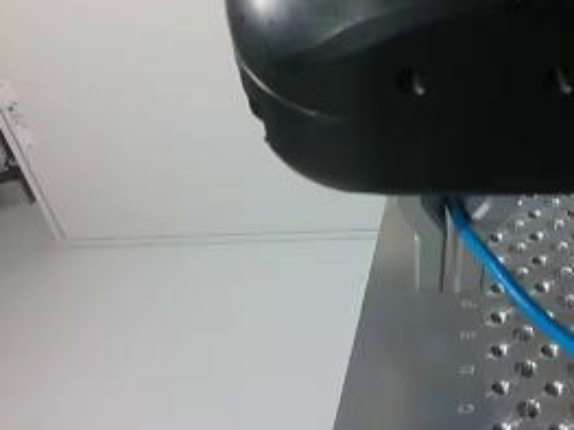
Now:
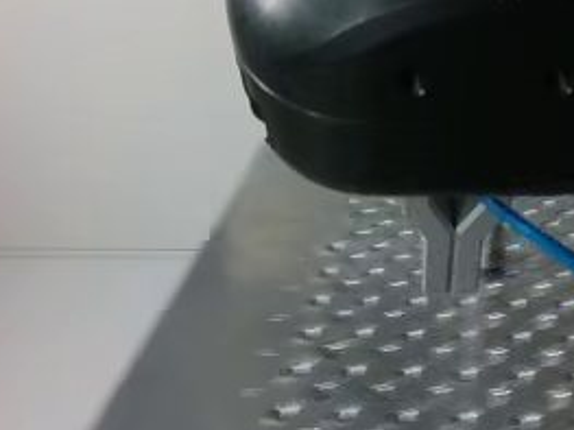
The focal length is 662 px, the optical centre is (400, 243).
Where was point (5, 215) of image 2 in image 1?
[103, 206]
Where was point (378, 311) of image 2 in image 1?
[550, 267]
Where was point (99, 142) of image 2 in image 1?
[188, 135]
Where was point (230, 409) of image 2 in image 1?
[448, 347]
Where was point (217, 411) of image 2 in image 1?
[438, 349]
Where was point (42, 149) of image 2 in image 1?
[136, 143]
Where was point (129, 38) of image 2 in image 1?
[215, 34]
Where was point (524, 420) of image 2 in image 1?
out of view
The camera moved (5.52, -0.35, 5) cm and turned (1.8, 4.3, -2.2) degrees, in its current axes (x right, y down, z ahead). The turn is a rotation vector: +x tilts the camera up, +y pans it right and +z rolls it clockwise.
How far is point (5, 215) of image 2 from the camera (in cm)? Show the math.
In image 1: (103, 206)
Lens distortion: small
Corrected for the turn = (103, 206) rotated by (-1.8, -4.3, 2.2) degrees = (43, 213)
Parallax in x = 43 − 5 = 38 px
Pixels from centre = 43 − 400 = -357 px
Depth = (focal length × move right − pixels from centre × move ahead) ÷ parallax = (662 × 5.52 − (-357) × 5) ÷ 38 = (3654.24 − (-1785)) ÷ 38 = 5439.24 ÷ 38 = 143.1 cm
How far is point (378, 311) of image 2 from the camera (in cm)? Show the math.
In image 1: (550, 267)
Lens distortion: small
Corrected for the turn = (550, 267) rotated by (-1.8, -4.3, 2.2) degrees = (497, 292)
Parallax in x = 497 − 378 = 119 px
Pixels from centre = 497 − 400 = 97 px
Depth = (focal length × move right − pixels from centre × move ahead) ÷ parallax = (662 × 5.52 − 97 × 5) ÷ 119 = (3654.24 − 485) ÷ 119 = 3169.24 ÷ 119 = 26.6 cm
